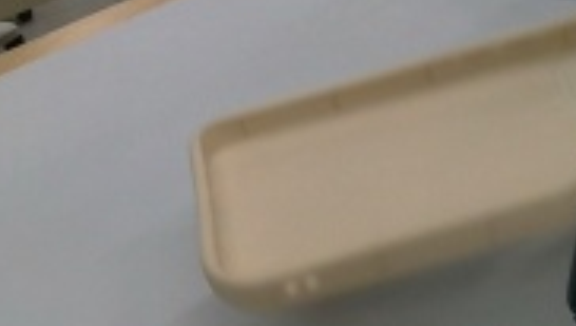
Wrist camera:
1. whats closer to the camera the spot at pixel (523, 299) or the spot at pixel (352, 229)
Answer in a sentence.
The spot at pixel (352, 229) is in front.
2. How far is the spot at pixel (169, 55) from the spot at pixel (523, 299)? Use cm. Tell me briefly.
26.8 cm or so.
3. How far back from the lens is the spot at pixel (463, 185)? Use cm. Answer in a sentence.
It's roughly 19.7 cm from the lens.
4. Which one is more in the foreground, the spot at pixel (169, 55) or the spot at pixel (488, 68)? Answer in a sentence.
The spot at pixel (488, 68) sits closer.
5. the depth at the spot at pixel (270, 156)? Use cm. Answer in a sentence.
It's roughly 22.5 cm from the lens.
